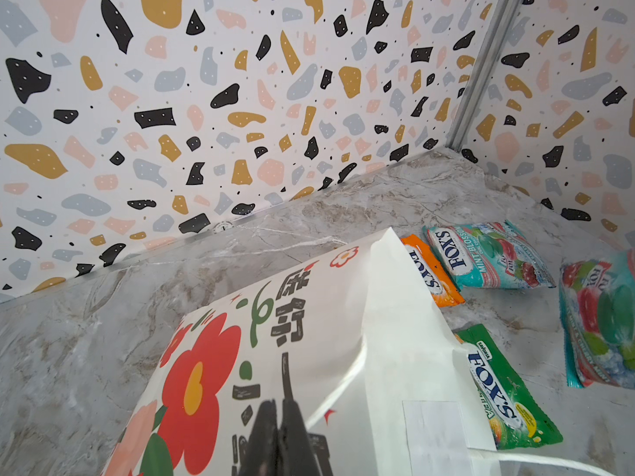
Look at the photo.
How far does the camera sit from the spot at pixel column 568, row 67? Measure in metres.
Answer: Close to 0.603 meters.
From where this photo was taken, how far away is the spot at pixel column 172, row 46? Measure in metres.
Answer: I'd estimate 0.373 meters.
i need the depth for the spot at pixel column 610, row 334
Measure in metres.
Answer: Somewhere near 0.295 meters.
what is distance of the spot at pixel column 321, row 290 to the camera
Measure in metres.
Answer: Its depth is about 0.150 meters.
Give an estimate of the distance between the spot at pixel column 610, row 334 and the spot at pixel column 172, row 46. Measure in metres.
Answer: Estimated: 0.559 meters.
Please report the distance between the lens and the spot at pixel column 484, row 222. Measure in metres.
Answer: 0.590 meters or so.
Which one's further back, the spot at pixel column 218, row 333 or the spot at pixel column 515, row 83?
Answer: The spot at pixel column 515, row 83 is deeper.
